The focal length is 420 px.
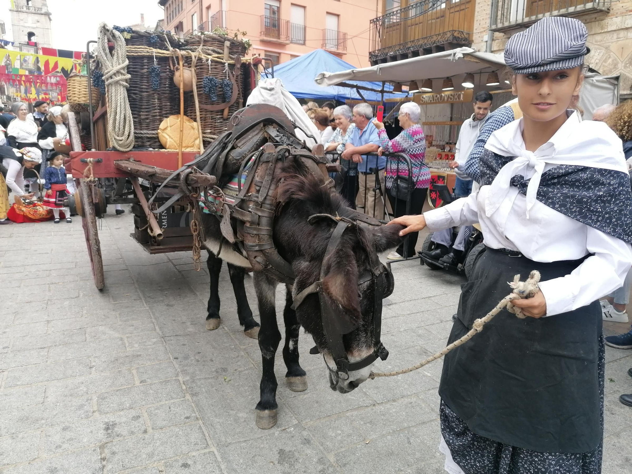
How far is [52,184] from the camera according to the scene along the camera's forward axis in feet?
26.5

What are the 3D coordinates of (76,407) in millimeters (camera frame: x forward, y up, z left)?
(2553, -1025, 1442)

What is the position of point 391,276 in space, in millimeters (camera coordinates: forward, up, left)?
(1815, -167, -321)

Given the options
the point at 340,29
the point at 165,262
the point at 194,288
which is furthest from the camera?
the point at 340,29

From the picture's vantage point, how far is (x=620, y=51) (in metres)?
7.88

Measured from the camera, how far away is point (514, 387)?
4.55 feet

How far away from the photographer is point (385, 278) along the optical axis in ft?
5.89

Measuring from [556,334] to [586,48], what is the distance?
85cm

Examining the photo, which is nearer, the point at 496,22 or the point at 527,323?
the point at 527,323

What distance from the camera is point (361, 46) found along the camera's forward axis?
29.0 meters

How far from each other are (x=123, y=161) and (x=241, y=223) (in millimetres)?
2003

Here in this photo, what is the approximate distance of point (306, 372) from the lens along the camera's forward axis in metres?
3.01

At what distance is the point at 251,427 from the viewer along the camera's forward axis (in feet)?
7.98

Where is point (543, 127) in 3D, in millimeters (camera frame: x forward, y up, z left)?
(1354, 351, -725)

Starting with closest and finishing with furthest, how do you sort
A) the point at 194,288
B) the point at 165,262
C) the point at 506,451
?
the point at 506,451 < the point at 194,288 < the point at 165,262

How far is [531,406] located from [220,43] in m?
4.18

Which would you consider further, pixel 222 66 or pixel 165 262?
pixel 165 262

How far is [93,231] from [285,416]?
9.12 ft

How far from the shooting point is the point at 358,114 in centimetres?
605

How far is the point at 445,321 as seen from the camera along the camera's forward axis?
12.6 feet

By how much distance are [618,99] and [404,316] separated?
6.24 meters

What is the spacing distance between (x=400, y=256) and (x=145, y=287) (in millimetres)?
3185

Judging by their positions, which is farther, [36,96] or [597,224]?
[36,96]
